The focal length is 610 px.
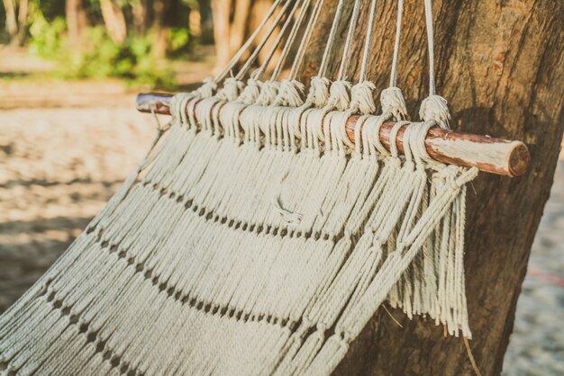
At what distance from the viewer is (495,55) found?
130 cm

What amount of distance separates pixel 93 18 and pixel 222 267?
1705 cm

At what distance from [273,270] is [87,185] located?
4.72 m

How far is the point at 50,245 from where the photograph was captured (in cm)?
417

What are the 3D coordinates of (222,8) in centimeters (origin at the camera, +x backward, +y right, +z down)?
(-1057, -104, -313)

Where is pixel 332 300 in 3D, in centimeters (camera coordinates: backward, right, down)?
(-104, 9, 19)

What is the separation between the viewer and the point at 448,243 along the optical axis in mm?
1031

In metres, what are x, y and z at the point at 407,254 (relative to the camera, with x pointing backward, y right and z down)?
(-1.00, 0.21, 0.11)

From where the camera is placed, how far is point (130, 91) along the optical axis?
1101 centimetres

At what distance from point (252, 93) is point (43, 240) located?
3256mm

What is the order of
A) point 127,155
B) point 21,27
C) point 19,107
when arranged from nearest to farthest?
point 127,155 < point 19,107 < point 21,27

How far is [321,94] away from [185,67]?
587 inches

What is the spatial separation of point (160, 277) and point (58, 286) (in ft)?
0.92

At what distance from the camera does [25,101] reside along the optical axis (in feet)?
30.6

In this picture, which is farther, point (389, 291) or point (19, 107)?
point (19, 107)

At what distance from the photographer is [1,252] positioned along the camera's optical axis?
3977mm

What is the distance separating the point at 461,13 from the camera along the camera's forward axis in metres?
1.32

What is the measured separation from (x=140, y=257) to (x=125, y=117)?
25.7 feet

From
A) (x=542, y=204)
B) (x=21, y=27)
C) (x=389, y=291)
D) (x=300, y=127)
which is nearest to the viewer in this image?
(x=389, y=291)

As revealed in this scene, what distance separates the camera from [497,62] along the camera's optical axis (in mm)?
1296

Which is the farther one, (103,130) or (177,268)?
(103,130)

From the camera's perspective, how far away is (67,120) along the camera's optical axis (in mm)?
8219

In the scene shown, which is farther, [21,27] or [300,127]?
[21,27]
